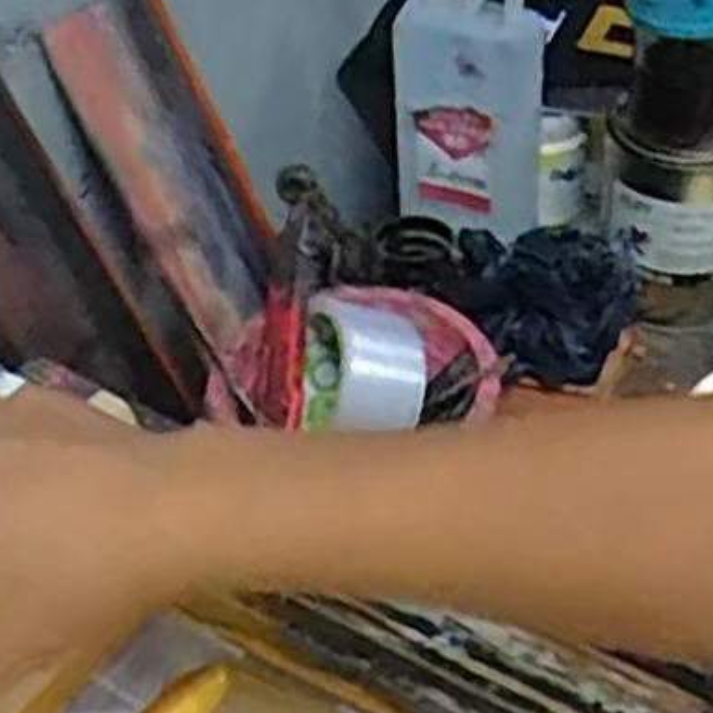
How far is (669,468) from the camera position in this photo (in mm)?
327

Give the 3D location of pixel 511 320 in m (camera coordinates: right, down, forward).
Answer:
(0.095, -0.022, 0.803)

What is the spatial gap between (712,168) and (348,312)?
29.3 centimetres

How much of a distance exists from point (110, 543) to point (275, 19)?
2.150 feet

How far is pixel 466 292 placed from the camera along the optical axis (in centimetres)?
80.3

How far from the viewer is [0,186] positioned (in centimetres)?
72.4

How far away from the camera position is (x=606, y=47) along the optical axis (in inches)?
40.33

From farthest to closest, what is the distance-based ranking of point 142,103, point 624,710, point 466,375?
1. point 142,103
2. point 466,375
3. point 624,710

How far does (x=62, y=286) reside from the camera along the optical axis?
741 millimetres

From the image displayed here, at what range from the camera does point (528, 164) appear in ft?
3.259

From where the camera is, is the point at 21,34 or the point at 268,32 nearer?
the point at 21,34

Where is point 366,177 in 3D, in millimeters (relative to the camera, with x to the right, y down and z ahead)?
(9, -152, 1108)

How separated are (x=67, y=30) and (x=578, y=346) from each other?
35.5 centimetres

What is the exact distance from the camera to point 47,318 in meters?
0.725

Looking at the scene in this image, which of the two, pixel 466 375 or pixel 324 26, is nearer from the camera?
pixel 466 375

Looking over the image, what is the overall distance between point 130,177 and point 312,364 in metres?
0.161

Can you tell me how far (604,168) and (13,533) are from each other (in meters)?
0.727

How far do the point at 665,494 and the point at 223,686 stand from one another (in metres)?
0.256

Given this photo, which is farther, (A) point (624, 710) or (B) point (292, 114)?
(B) point (292, 114)

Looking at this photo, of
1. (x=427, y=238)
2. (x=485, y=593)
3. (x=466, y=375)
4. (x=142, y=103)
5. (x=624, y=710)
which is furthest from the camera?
(x=427, y=238)

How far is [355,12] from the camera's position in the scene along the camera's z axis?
3.449 feet

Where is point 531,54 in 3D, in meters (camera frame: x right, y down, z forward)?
(0.124, -0.213, 0.914)

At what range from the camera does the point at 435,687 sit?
1.693ft
